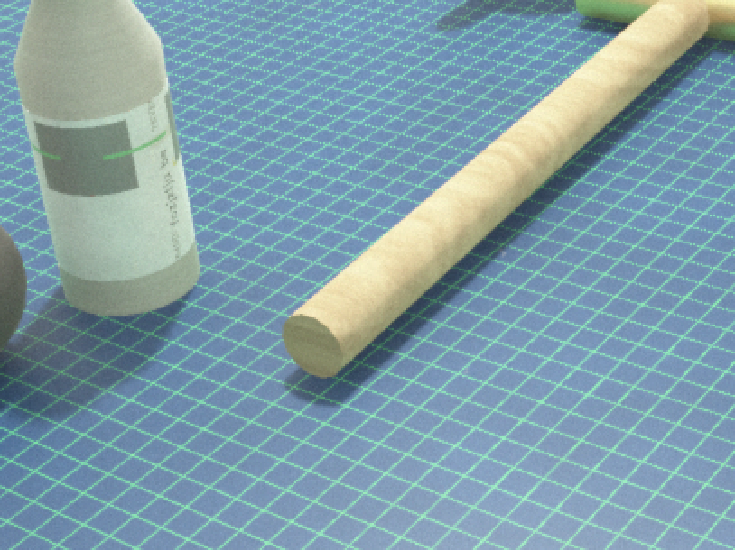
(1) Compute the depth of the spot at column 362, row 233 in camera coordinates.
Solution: 68.3 centimetres
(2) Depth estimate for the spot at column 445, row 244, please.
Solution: 63.3 centimetres
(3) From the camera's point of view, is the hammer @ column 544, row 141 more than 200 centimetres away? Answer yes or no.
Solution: No
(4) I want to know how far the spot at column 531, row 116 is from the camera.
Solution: 69.6 centimetres
